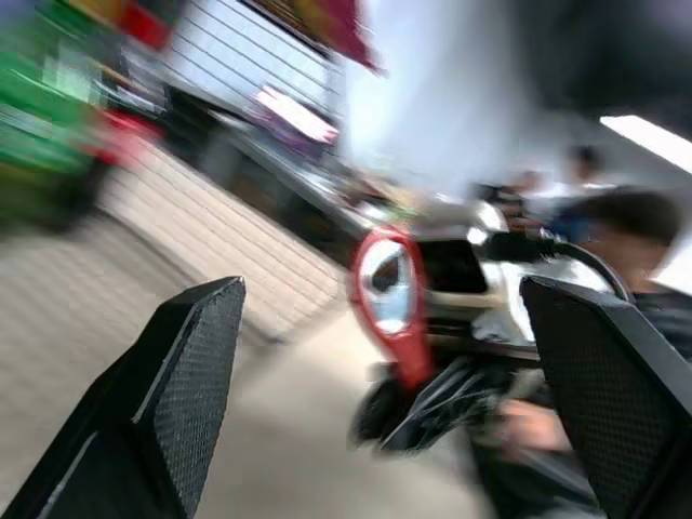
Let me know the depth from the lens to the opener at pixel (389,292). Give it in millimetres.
175 millimetres.
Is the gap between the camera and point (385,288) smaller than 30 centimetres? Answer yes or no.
Yes.
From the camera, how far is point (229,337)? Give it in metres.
0.092 metres.
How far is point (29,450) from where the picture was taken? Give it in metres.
0.162 metres.
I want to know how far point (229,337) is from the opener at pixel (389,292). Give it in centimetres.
9.4 centimetres.
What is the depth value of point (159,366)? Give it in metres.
0.062 metres.
